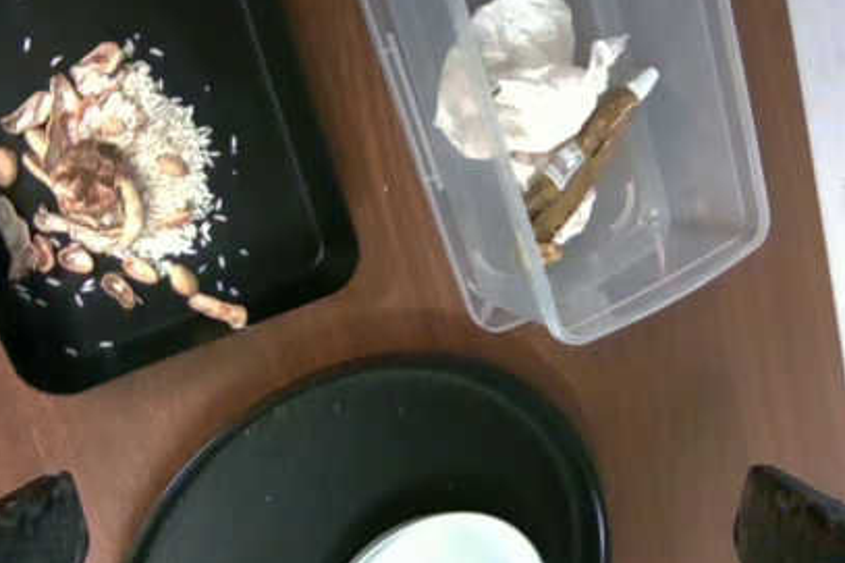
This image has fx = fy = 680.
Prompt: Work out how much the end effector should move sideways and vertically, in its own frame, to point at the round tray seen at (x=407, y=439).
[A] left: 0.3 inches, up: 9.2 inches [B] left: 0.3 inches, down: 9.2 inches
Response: B

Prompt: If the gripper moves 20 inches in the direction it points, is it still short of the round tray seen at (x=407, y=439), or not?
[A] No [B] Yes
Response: A

